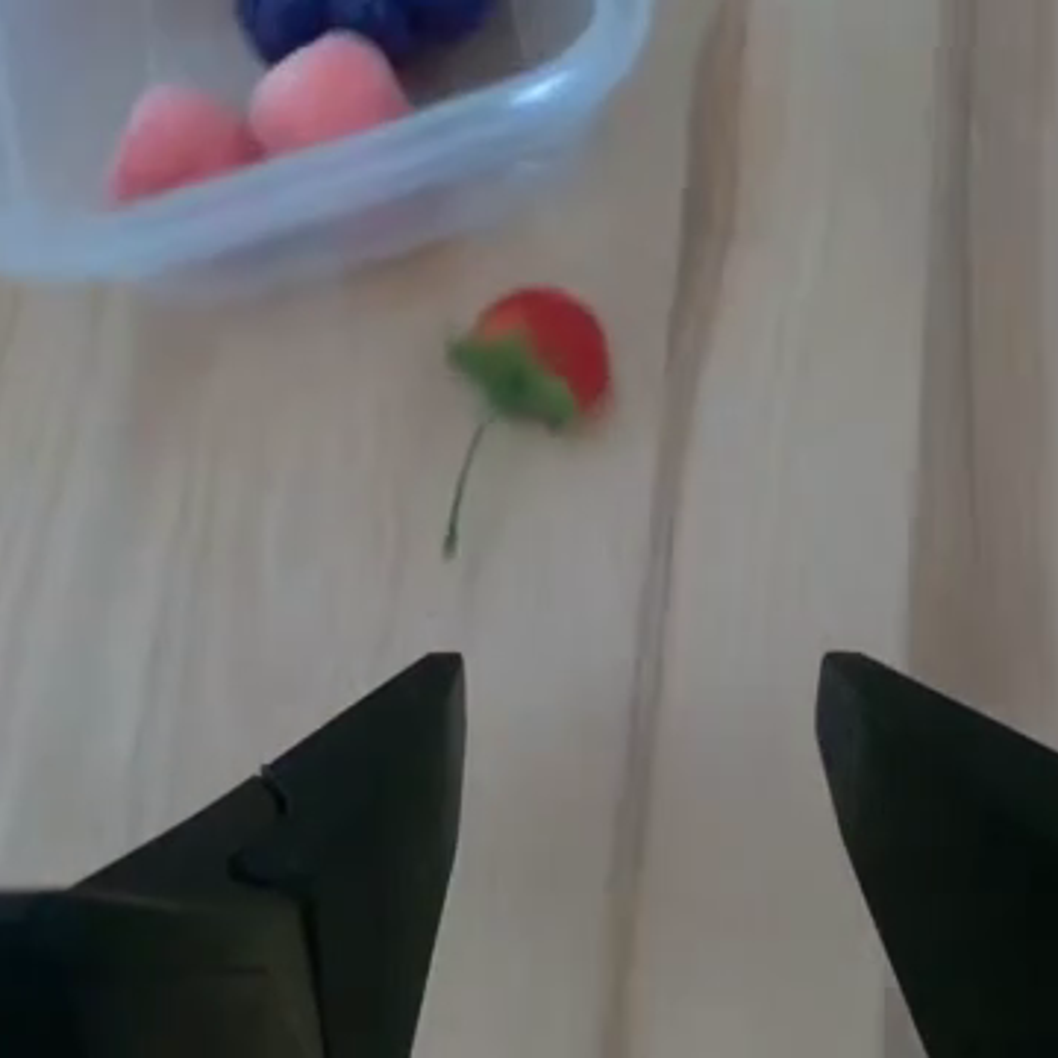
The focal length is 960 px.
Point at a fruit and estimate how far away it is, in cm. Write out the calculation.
Position in the image: (330, 92)
Edge pixels: (252, 116), (390, 66)
Apparent size = √((390 − 252)² + (116 − 66)²) = 147 px
Actual size ≈ 2.7 cm
Distance = focal length × actual size ÷ apparent size = 960 × 2.7 ÷ 147 = 17.6 cm
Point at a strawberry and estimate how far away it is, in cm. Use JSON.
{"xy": [533, 351], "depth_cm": 16.6}
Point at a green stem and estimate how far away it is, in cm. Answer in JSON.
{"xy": [459, 501], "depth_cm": 18.0}
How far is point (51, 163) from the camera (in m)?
0.210
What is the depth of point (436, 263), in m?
0.194
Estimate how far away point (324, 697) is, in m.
0.179
